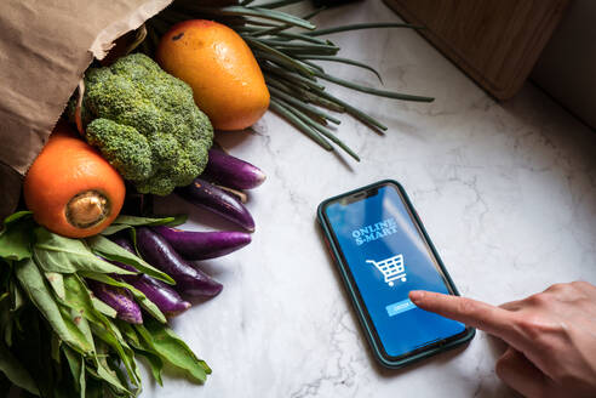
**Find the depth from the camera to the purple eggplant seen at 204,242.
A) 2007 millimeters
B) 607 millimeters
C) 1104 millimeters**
B

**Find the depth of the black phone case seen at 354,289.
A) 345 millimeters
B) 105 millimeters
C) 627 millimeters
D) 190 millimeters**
C

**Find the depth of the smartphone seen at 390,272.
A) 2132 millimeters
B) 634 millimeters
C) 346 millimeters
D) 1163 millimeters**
B

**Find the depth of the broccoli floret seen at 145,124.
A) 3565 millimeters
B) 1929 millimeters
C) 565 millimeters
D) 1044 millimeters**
C

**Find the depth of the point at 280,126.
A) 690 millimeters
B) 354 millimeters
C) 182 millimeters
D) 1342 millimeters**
A

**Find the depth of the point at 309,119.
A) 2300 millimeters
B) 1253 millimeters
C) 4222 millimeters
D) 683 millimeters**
D

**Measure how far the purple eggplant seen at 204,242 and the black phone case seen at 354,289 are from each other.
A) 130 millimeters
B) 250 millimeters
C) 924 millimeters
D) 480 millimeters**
A

